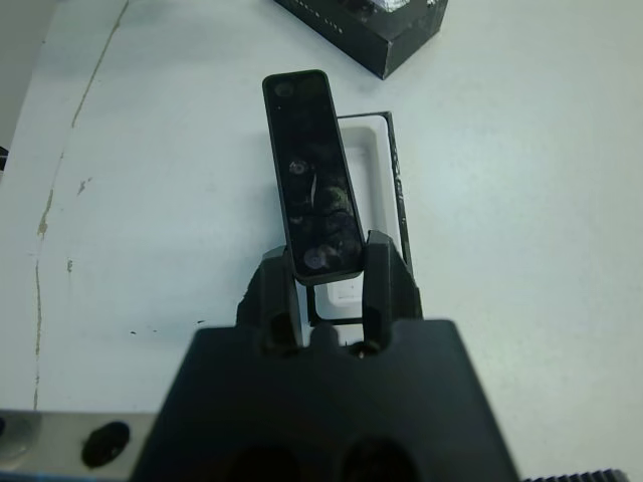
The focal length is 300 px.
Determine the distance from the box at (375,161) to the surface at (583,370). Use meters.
0.143 meters.

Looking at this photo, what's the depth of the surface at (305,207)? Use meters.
0.114 meters.

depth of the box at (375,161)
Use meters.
0.153 meters.

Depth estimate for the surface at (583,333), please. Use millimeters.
144 millimeters.

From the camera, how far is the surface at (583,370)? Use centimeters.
14.0 centimeters.

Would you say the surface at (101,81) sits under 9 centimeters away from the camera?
No.

